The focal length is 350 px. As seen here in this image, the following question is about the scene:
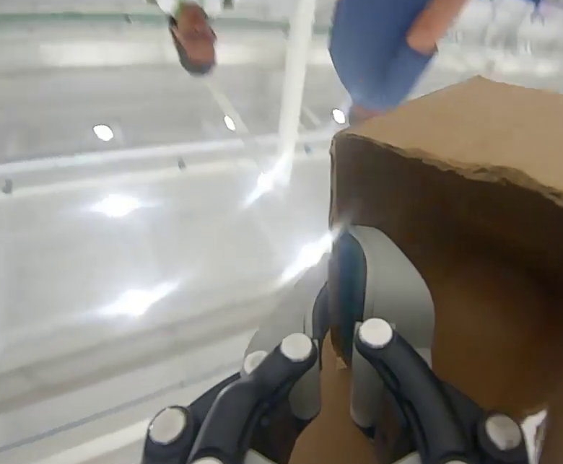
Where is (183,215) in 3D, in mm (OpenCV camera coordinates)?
(-1114, -196, 4266)

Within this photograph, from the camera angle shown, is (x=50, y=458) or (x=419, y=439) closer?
(x=419, y=439)

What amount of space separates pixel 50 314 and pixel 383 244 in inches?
173.57

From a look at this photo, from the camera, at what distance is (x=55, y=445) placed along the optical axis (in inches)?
131.49

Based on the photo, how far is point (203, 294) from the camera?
157.23 inches

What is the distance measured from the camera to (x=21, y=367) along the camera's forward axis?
3.54m

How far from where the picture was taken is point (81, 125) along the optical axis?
4.60 metres

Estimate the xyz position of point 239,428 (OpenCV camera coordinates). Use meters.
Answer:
(-0.008, 0.038, 0.066)

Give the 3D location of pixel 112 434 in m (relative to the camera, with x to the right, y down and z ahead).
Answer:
(-1.654, 1.990, 3.413)

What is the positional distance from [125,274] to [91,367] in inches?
39.96

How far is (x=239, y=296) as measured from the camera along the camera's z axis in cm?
402.6

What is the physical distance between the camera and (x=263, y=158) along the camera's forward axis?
4.45 m

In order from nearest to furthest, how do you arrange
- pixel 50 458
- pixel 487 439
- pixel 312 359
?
pixel 487 439
pixel 312 359
pixel 50 458

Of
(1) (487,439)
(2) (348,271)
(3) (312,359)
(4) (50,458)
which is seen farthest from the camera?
(4) (50,458)

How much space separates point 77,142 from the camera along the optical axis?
178.33 inches

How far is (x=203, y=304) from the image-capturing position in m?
3.97

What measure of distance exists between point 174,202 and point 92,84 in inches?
80.19

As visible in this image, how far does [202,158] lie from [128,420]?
3.03 metres

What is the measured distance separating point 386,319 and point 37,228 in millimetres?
4741

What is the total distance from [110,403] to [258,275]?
2.00 metres

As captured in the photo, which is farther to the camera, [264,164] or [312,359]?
[264,164]

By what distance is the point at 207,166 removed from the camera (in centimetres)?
447.4

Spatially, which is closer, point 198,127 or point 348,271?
point 348,271
